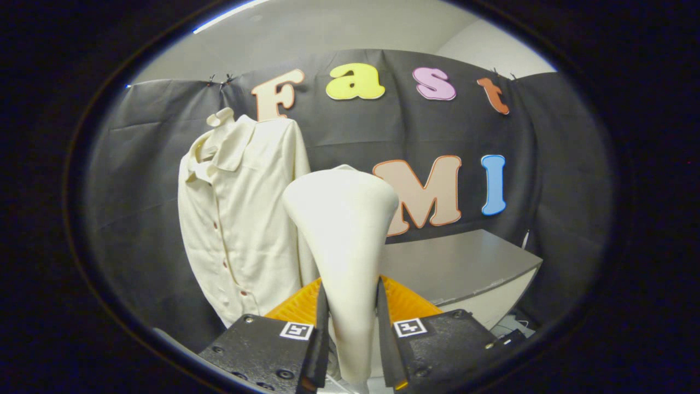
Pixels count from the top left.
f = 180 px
(1) How much distance separates the camera from the surface at 461,266? Reply in plain English.
Solution: Around 34.0 centimetres.
(2) please estimate depth for the surface at 432,209
Reply in plain English.
Solution: Depth: 64.7 centimetres.
(3) Would you say the surface at 439,107 lies more than 26 centimetres from where the camera is? (Y/N)
Solution: Y
